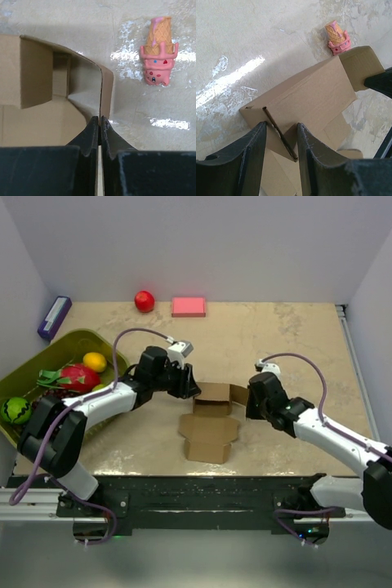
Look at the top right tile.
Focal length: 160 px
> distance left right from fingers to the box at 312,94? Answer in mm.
right 30
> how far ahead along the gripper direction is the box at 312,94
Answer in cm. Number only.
2.8
